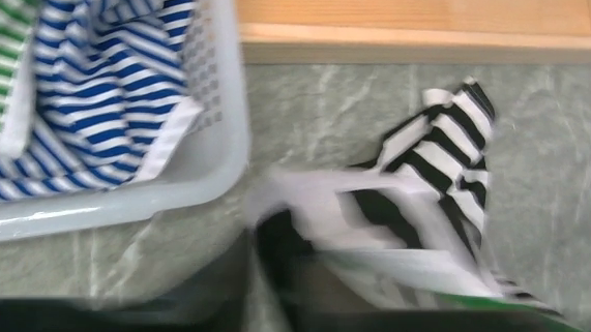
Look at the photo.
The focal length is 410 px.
Question: Ignoring left-right and up-down, how far ahead of the fingers along the gripper's axis is the basket near (209, 162)?
Answer: 8.9 cm

Question: Does the striped cloth near (115, 90) appear on the right-hand side relative to the gripper? Answer yes or no.
Answer: No

Question: Does the TCP fall short of the striped cloth near (115, 90) after 7 cm along its heading? Answer yes or no.
Answer: Yes

Question: Verify: TCP axis passes within 3.8 cm of the basket near (209, 162). Answer yes or no.
Answer: No

